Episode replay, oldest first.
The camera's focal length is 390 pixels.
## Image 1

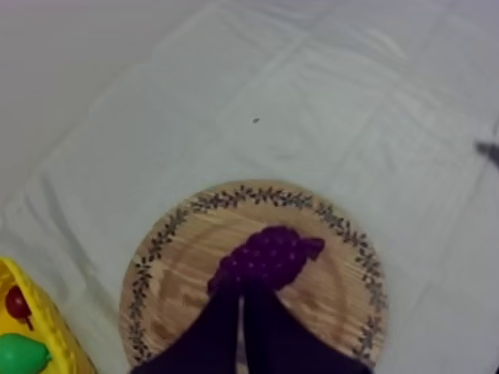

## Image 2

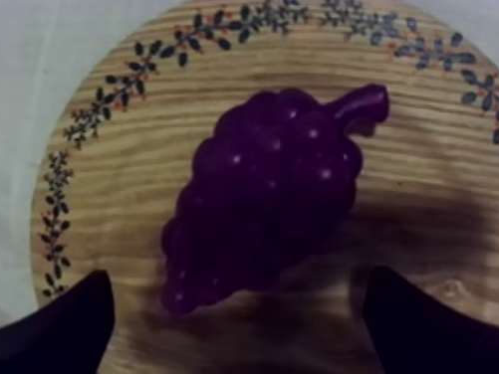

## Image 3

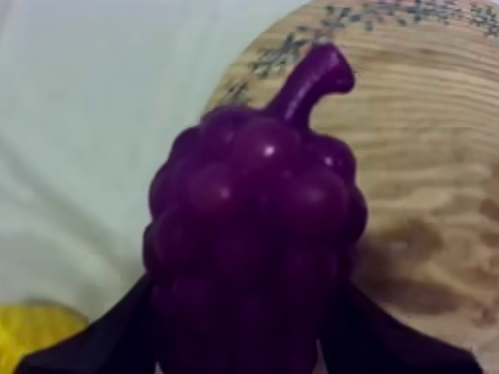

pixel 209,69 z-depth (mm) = 293
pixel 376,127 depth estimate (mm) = 259
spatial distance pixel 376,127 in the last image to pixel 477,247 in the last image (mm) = 115
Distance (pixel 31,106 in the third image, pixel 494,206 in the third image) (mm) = 424
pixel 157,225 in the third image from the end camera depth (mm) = 534
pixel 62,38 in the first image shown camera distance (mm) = 495
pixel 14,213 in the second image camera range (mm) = 276
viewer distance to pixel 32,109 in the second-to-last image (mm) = 265
